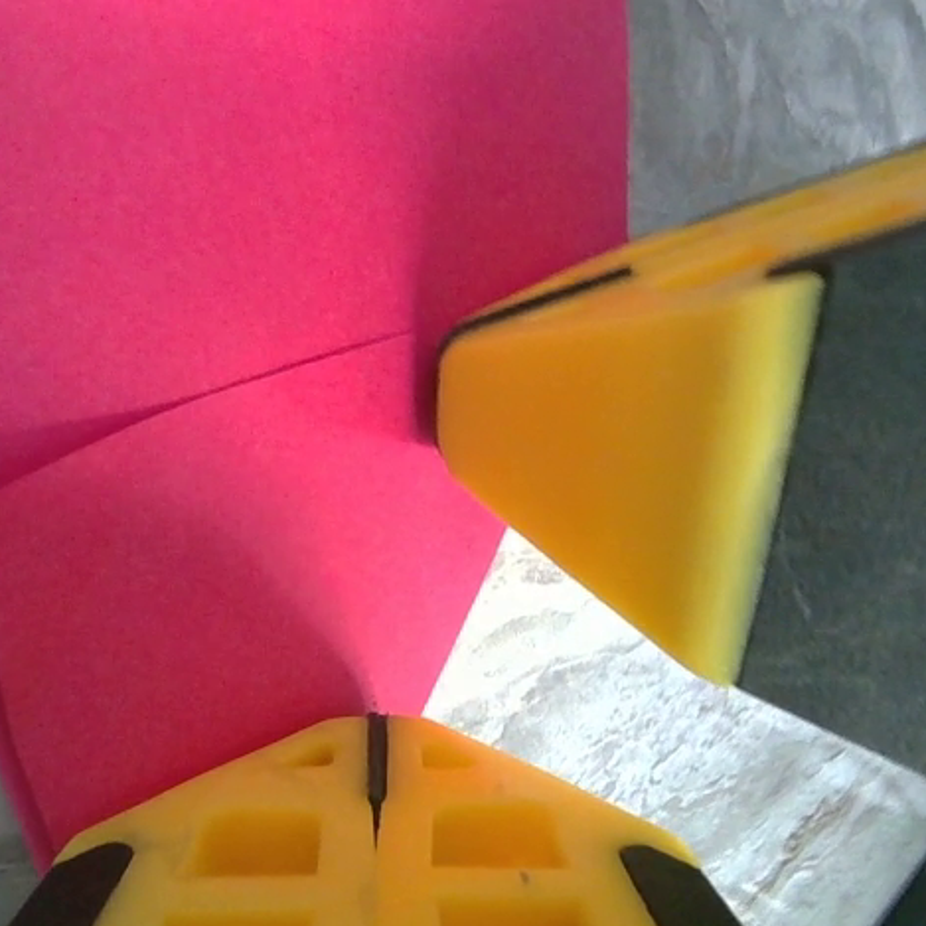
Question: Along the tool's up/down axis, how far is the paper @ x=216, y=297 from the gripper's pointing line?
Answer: Up 5.6 centimeters.

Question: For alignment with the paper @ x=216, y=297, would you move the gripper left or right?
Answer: Left.

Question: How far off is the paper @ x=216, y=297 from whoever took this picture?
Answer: Around 7.1 centimeters.

